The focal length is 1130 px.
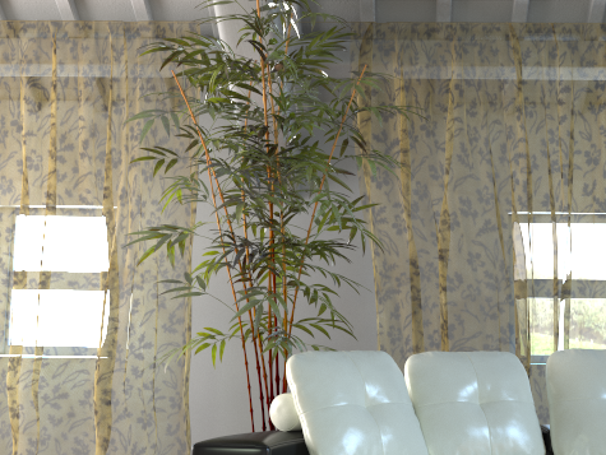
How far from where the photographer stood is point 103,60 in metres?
13.9

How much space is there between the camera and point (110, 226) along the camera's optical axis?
20018 millimetres

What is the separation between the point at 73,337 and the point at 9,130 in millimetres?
2670

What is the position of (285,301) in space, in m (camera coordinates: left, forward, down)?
(0.08, 4.97, 0.32)

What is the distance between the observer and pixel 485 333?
11781 millimetres

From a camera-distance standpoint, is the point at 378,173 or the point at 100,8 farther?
the point at 378,173

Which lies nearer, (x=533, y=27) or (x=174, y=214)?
(x=533, y=27)

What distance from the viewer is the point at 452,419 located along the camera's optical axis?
3.98 metres

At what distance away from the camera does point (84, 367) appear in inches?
541

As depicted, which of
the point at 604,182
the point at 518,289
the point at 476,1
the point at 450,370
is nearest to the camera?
the point at 450,370

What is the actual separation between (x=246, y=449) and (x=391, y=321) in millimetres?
8752

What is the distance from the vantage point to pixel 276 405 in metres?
3.86

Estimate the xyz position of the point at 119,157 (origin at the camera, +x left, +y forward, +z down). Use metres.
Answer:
(2.22, 13.87, -0.86)

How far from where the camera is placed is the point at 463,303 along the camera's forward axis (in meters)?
11.9

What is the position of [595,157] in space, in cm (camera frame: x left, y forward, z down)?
(-307, 1173, -74)

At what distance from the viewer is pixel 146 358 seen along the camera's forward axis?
13.2 meters

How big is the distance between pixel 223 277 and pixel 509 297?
5.05 m

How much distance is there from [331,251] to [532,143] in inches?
290

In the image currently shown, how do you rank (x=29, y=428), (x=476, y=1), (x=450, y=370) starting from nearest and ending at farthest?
(x=450, y=370) < (x=476, y=1) < (x=29, y=428)

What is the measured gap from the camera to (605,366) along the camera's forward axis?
13.6 feet

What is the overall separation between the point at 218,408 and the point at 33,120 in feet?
26.6

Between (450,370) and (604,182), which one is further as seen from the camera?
(604,182)

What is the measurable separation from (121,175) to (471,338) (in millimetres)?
4176
